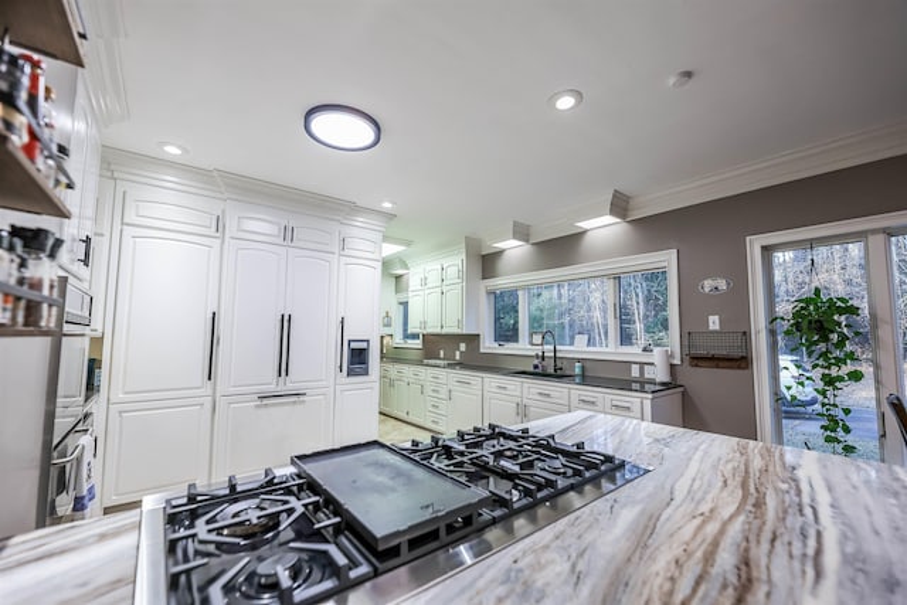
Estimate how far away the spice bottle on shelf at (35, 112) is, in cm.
56.7
